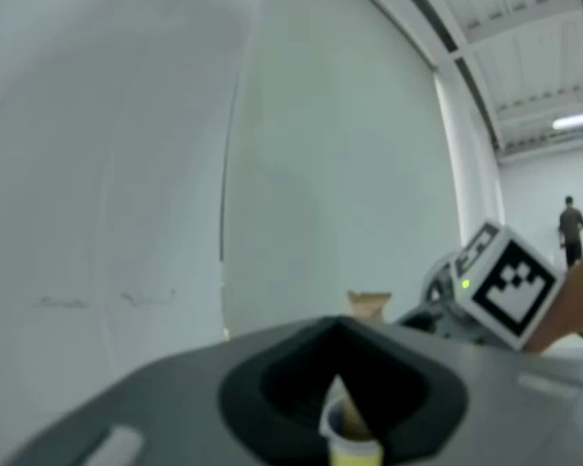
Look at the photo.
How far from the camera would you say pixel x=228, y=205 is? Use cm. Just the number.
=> 33.6
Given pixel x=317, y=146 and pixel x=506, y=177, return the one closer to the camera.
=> pixel x=317, y=146
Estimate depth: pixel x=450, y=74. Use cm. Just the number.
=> 108.2
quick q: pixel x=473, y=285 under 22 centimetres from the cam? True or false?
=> true
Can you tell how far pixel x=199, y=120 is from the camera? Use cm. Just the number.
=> 17.3
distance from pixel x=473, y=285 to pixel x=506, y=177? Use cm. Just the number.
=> 470.8
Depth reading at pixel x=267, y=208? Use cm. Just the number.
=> 37.2
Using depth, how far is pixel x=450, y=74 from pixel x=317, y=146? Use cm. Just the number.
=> 177.3
